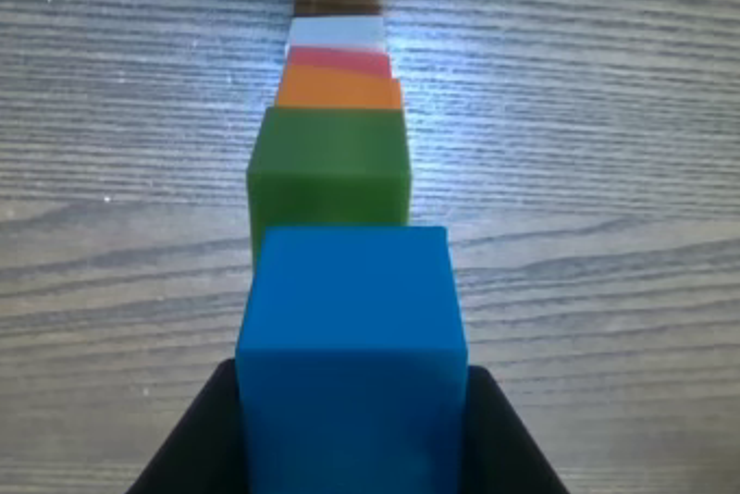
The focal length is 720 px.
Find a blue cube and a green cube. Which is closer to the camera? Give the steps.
Blue cube: pixel (353, 344), depth ≈ 8.0 cm
Green cube: pixel (318, 190), depth ≈ 11.7 cm
Depths: 8.0 < 11.7
Closer to the camera: blue cube
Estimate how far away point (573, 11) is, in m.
0.202
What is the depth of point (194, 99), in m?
0.213
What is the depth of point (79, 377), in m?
0.261
